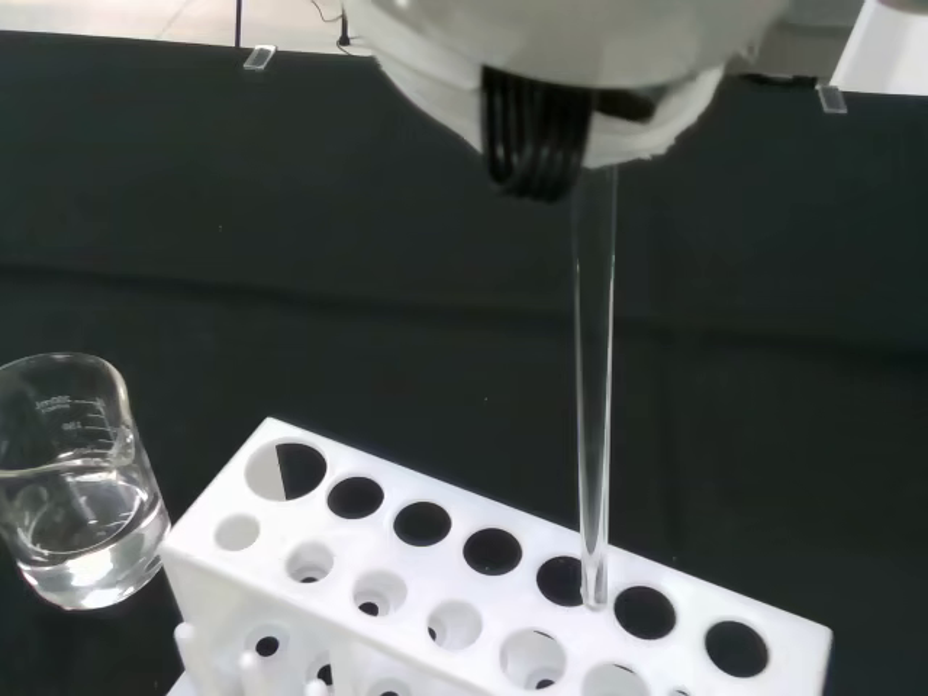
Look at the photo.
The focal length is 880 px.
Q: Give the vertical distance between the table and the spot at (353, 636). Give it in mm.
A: It's 85 millimetres up.
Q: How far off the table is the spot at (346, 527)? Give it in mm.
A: It's 89 millimetres up.
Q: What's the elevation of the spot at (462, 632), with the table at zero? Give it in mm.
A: It's 79 millimetres up.
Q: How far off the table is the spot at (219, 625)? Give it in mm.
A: It's 27 millimetres up.
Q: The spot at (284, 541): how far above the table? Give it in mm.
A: It's 89 millimetres up.
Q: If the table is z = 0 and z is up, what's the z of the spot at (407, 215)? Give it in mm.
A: Its height is 0 millimetres.
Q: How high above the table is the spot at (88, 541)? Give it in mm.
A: Its height is 45 millimetres.
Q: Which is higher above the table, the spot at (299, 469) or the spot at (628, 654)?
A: The spot at (628, 654) is higher.
